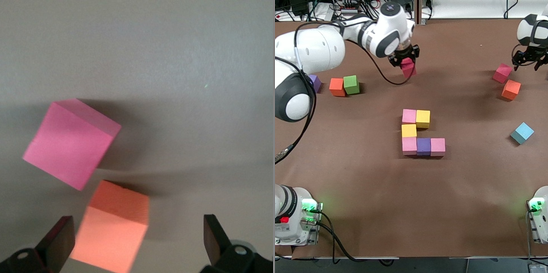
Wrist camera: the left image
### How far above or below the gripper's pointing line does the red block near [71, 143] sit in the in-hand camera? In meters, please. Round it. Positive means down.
-0.05

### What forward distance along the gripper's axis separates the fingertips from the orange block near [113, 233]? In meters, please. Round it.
0.05

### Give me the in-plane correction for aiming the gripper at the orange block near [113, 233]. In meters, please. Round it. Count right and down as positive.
(-0.03, 0.04)

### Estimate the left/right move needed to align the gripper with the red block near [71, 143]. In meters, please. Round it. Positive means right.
-0.06

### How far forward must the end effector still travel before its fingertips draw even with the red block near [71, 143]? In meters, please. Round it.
0.03

